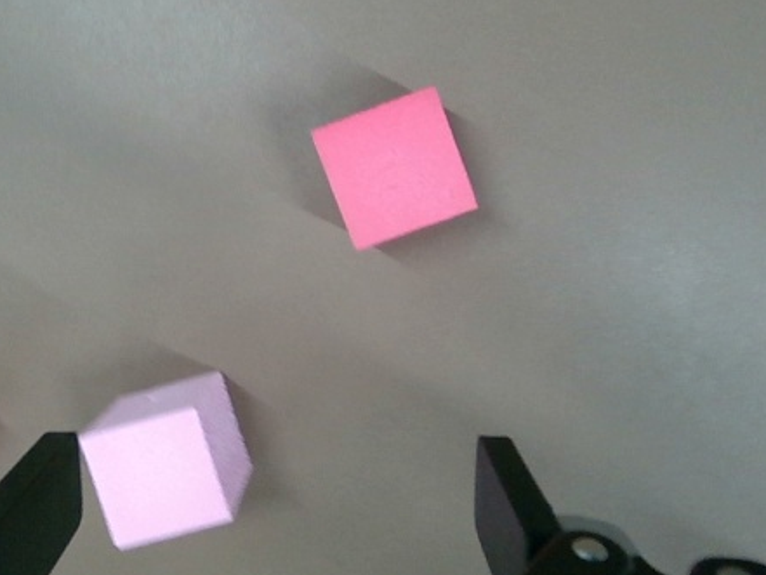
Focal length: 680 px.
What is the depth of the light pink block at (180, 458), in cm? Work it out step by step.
Physical size ≈ 8.1 cm
Opposite edges: (94, 486), (241, 439)
Apparent size = √((241 - 94)² + (486 - 439)²) = 154 px
Depth = focal length · physical size / apparent size = 680 · 8.1 / 154 = 35.8 cm
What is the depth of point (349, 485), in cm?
38.6
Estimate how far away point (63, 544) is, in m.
0.144
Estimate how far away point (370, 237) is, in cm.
31.4
